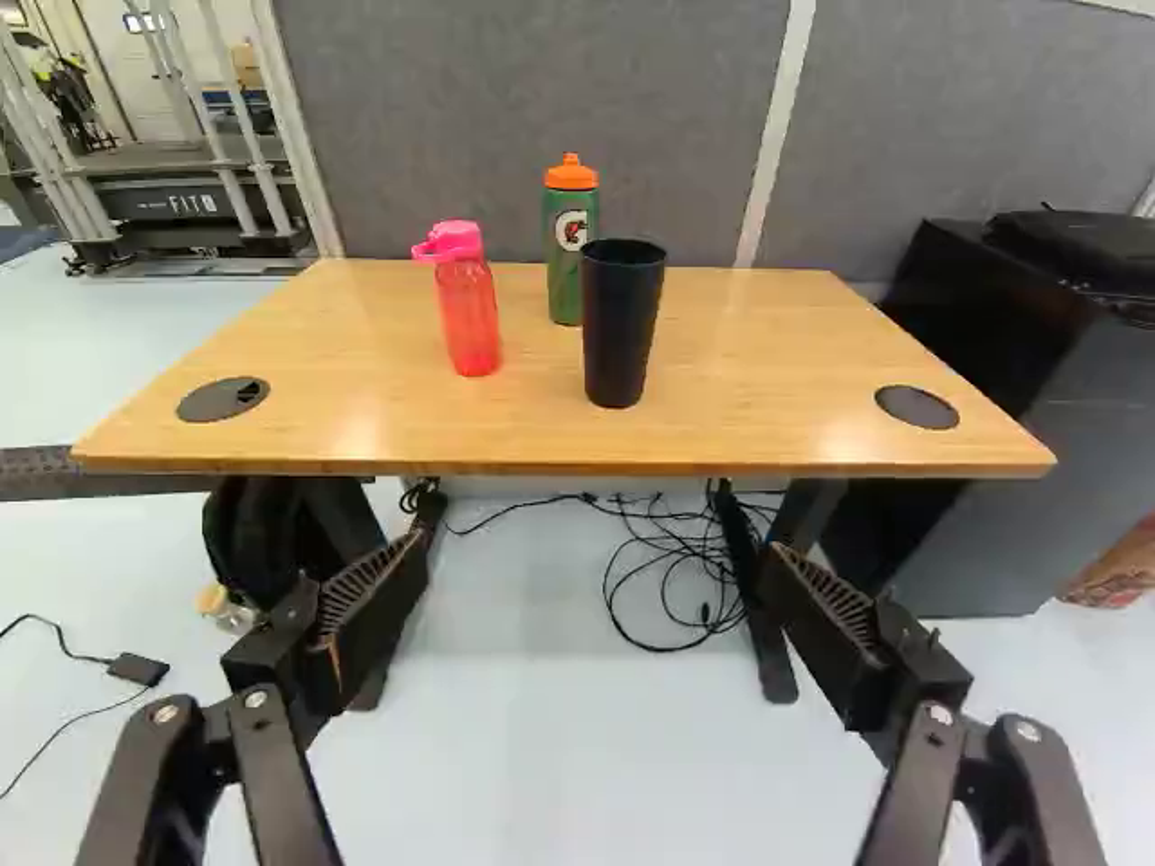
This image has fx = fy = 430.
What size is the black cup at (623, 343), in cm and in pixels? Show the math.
Actual span: about 18.4 cm
Opposite edges: (623, 239), (623, 406)
Apparent span = 406 - 239 = 167 px
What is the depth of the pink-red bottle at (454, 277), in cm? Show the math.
Actual span: about 17.8 cm
Opposite edges: (441, 222), (479, 376)
Apparent span = sqrt((479 - 441)^2 + (376 - 222)^2) = 159 px
Distance = focal length * actual span / apparent span = 430 * 17.8 / 159 = 48.1 cm
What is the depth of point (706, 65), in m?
0.722
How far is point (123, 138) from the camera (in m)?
4.916
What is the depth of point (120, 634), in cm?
98.5
